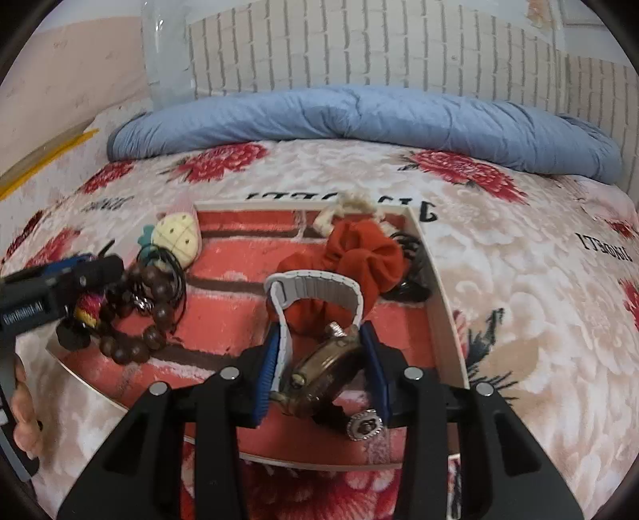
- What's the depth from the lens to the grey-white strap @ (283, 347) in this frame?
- 10.2 cm
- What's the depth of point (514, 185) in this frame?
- 40.1 cm
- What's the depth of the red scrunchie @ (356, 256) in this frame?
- 16.3 cm
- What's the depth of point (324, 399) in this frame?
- 9.1 cm
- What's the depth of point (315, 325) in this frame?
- 16.4 cm
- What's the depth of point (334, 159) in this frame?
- 45.9 cm
